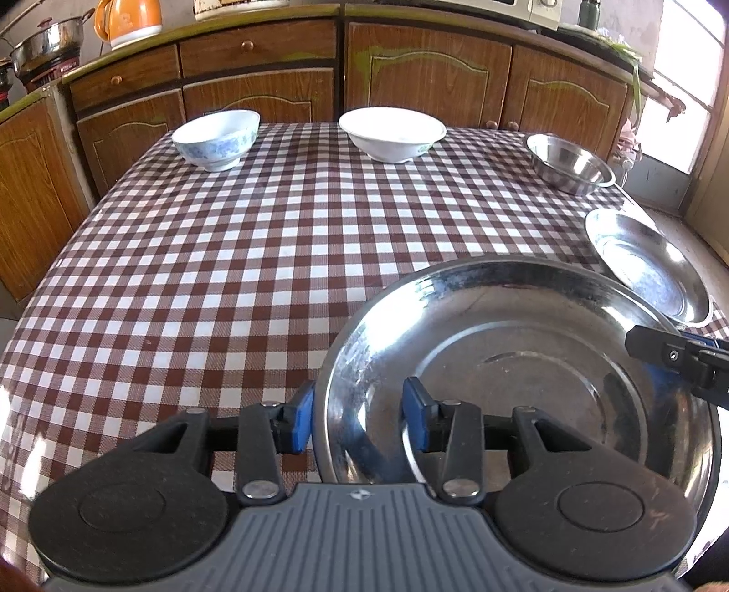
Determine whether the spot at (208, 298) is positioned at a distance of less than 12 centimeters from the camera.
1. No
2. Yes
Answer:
1. No
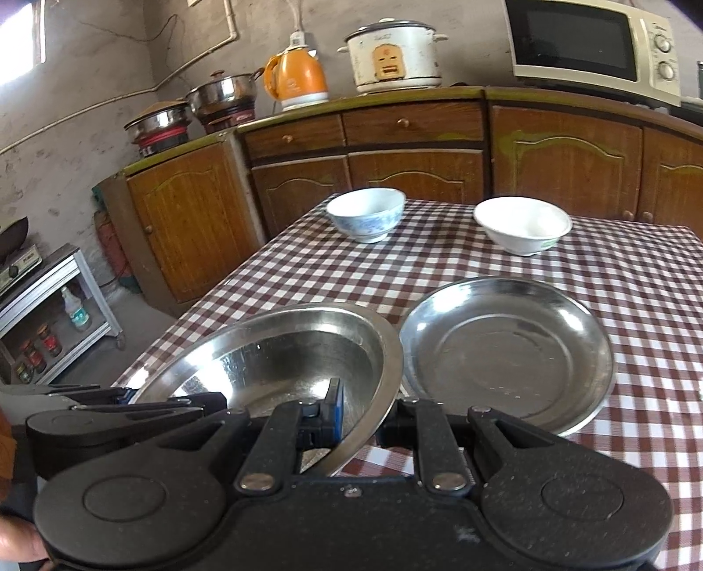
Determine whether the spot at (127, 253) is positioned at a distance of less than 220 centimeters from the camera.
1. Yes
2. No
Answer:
1. Yes
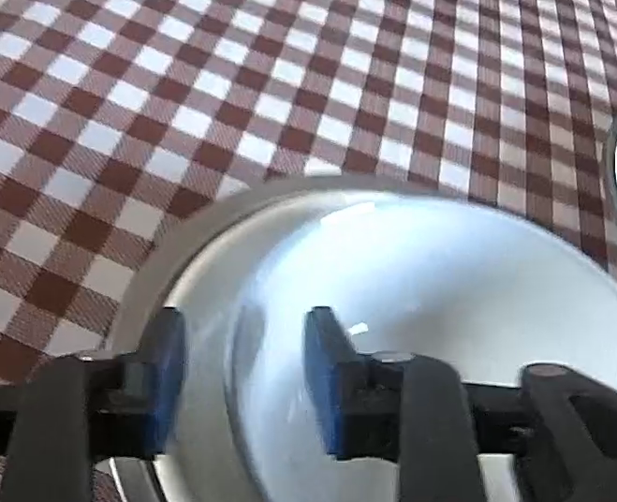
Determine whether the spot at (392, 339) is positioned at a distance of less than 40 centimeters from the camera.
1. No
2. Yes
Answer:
2. Yes
